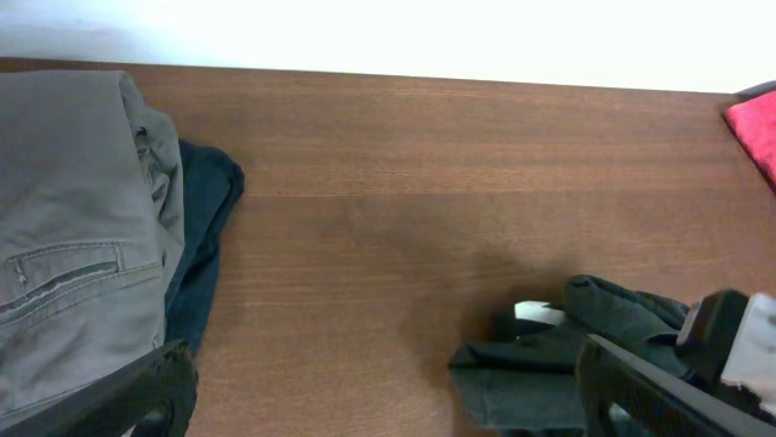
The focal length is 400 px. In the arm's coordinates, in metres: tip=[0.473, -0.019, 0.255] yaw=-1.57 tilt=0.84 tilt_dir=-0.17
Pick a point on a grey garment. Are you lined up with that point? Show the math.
Grey garment: pixel (90, 155)
Where the gripper would land if it went straight down: (327, 367)
Offset right in the image ≈ -0.164 m
Offset up in the image ≈ 0.122 m
Image right, in the arm's axes = (cos(yaw), sin(yaw)) = (cos(-1.57), sin(-1.57)) = (0.001, -1.000)
Image up, in the arm's axes = (-sin(yaw), cos(yaw)) = (1.000, 0.001)
Move = offset right × image right + offset up × image up = -0.164 × (0.001, -1.000) + 0.122 × (1.000, 0.001) = (0.122, 0.164) m
New position = tip + move = (0.473, -0.019) + (0.122, 0.164) = (0.595, 0.145) m
Length of the move = √(0.122² + 0.164²) = 0.204 m
Lined up (within 0.02 m)? 0.204 ≥ 0.02, so no
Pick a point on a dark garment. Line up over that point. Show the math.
Dark garment: pixel (214, 180)
Where the gripper would land if it went straight down: (327, 367)
Offset right in the image ≈ -0.106 m
Offset up in the image ≈ 0.145 m
Image right, in the arm's axes = (cos(yaw), sin(yaw)) = (cos(-1.57), sin(-1.57)) = (0.001, -1.000)
Image up, in the arm's axes = (-sin(yaw), cos(yaw)) = (1.000, 0.001)
Move = offset right × image right + offset up × image up = -0.106 × (0.001, -1.000) + 0.145 × (1.000, 0.001) = (0.145, 0.106) m
New position = tip + move = (0.473, -0.019) + (0.145, 0.106) = (0.618, 0.087) m
Length of the move = √(0.145² + 0.106²) = 0.180 m
Already lined up (within 0.02 m)? 0.180 ≥ 0.02, so no
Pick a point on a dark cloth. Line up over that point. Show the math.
Dark cloth: pixel (513, 376)
Where the gripper would land if it went straight down: (327, 367)
Offset right in the image ≈ 0.140 m
Offset up in the image ≈ -0.006 m
Image right, in the arm's axes = (cos(yaw), sin(yaw)) = (cos(-1.57), sin(-1.57)) = (0.001, -1.000)
Image up, in the arm's axes = (-sin(yaw), cos(yaw)) = (1.000, 0.001)
Move = offset right × image right + offset up × image up = 0.140 × (0.001, -1.000) + (-0.006) × (1.000, 0.001) = (-0.006, -0.140) m
New position = tip + move = (0.473, -0.019) + (-0.006, -0.140) = (0.467, -0.159) m
Length of the move = √((-0.006)² + (-0.140)²) = 0.140 m
Already lined up (within 0.02 m)? 0.140 ≥ 0.02, so no
